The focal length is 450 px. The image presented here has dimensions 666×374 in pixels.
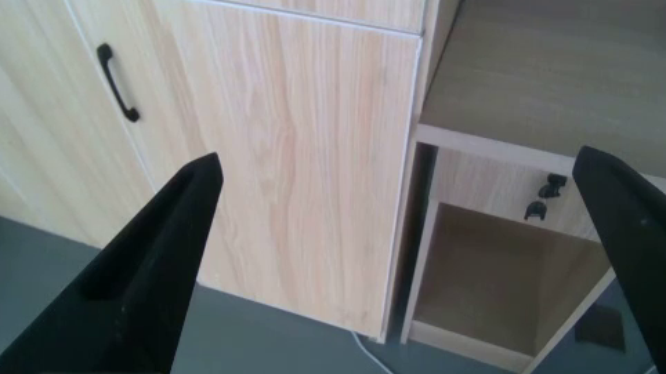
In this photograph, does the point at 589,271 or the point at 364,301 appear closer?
the point at 589,271

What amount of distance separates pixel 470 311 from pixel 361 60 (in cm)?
66.5

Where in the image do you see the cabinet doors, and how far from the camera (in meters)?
(257, 135), 0.607 meters

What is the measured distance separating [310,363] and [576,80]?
767 mm

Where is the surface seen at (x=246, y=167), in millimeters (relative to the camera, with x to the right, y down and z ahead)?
(-124, -26, 664)

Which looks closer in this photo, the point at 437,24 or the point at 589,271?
the point at 437,24

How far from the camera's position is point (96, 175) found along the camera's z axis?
82.8 cm

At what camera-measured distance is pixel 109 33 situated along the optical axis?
560mm

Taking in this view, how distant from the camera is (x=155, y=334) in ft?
0.303

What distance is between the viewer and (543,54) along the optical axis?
589mm

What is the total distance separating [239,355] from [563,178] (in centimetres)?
78.5

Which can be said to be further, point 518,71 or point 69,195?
point 69,195

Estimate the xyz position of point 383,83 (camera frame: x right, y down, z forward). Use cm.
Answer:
(5.5, -11.0, 48.4)

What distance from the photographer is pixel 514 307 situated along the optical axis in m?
0.941

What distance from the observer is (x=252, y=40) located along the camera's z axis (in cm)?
49.9

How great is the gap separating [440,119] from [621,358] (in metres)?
0.862

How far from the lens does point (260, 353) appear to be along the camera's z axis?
1003mm

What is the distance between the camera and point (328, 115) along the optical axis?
54.1 centimetres
